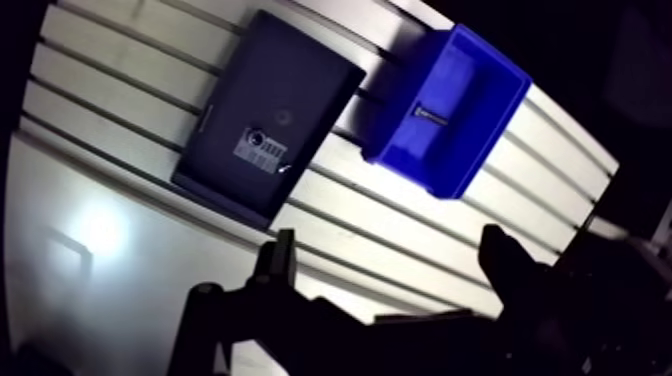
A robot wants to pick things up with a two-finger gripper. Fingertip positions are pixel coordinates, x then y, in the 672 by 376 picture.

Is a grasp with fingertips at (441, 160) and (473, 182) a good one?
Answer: No

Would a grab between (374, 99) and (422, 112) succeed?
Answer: Yes

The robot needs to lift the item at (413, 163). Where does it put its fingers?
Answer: [[395, 72], [428, 96]]

